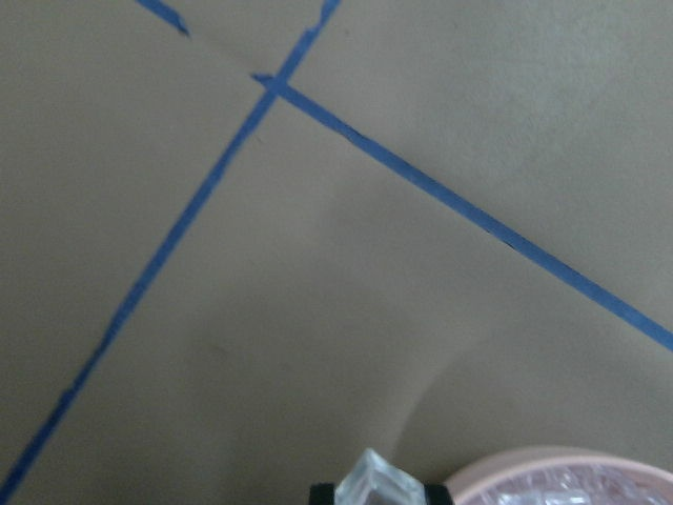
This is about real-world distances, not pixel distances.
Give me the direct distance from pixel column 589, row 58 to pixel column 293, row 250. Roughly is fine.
Approx. 24cm.
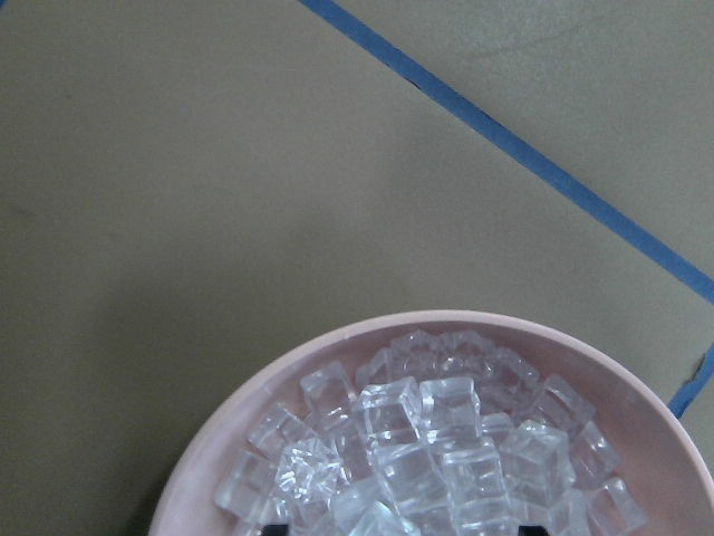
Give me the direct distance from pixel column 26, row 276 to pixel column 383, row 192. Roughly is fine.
Approx. 19cm.
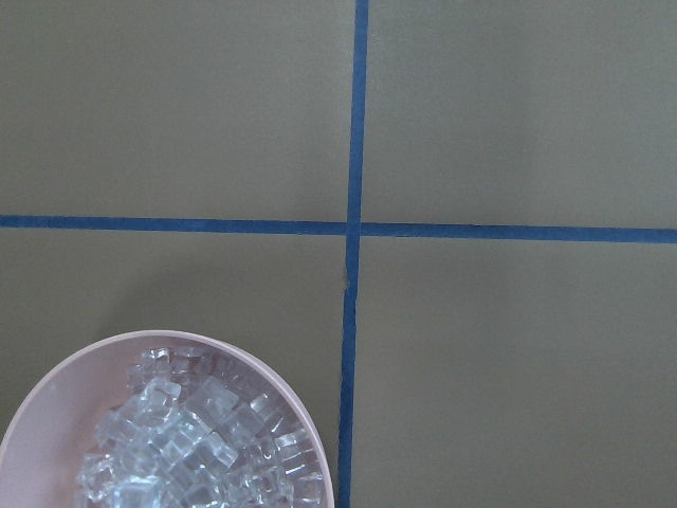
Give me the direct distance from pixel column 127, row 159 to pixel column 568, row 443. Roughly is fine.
Approx. 39cm.
